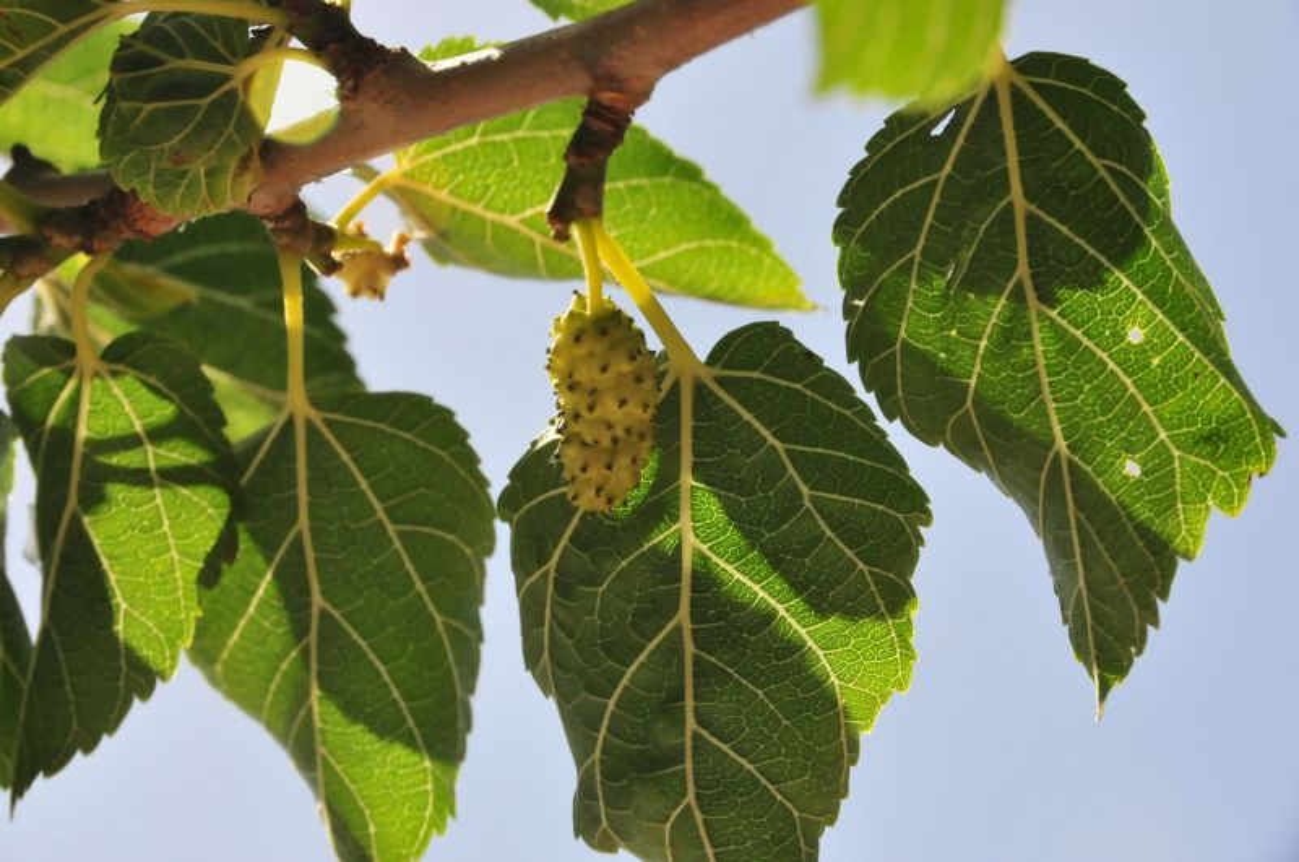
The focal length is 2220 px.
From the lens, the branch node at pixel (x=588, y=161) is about 23.2 centimeters away.
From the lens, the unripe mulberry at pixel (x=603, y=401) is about 23.5 centimeters away.
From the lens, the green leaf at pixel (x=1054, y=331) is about 23.5 centimeters away.
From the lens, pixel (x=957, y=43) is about 14.0 centimeters away.
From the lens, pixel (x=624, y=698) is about 24.7 centimeters away.
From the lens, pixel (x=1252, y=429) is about 22.9 centimeters away.
